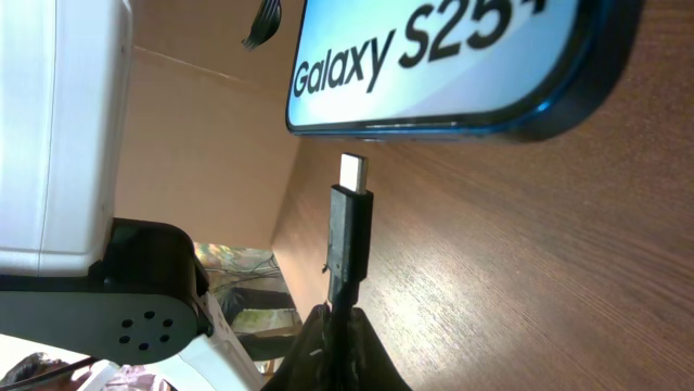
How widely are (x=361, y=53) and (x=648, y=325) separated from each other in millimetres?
280

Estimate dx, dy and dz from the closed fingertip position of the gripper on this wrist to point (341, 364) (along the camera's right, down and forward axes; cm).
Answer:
(0.0, 0.2, -1.9)

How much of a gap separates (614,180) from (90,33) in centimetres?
34.4

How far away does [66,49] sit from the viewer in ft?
0.548

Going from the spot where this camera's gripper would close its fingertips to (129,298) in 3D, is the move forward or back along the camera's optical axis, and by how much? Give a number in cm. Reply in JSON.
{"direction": "forward", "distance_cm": 12.1}

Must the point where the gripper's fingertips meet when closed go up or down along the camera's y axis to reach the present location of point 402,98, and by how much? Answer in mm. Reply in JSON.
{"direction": "up", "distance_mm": 50}

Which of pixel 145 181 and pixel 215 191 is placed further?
pixel 215 191

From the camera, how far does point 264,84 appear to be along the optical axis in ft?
2.572

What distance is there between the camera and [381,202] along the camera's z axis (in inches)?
20.42

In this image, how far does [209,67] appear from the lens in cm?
73.4

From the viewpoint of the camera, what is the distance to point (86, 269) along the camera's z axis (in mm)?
210

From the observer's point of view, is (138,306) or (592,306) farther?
(592,306)

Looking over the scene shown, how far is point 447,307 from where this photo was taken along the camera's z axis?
14.88 inches

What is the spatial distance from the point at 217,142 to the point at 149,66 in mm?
198

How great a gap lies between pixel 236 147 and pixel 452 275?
600 millimetres

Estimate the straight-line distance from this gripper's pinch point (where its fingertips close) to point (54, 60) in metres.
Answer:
0.185

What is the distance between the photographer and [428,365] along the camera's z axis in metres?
0.388

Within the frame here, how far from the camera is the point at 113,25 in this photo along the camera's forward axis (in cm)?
17.1

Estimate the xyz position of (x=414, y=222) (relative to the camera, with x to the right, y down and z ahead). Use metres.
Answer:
(0.090, 0.035, 0.446)

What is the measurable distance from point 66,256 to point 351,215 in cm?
20.4

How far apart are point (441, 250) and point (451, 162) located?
10.2 centimetres

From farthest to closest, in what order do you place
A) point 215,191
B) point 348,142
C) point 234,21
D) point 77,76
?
point 215,191 → point 234,21 → point 348,142 → point 77,76

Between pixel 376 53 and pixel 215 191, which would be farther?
pixel 215 191

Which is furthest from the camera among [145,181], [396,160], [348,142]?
[145,181]

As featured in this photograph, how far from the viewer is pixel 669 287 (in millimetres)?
223

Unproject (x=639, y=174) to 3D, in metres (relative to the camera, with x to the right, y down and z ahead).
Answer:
(0.209, -0.014, 0.247)

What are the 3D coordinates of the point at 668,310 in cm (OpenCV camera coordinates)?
(20.7, 7.4, 22.2)
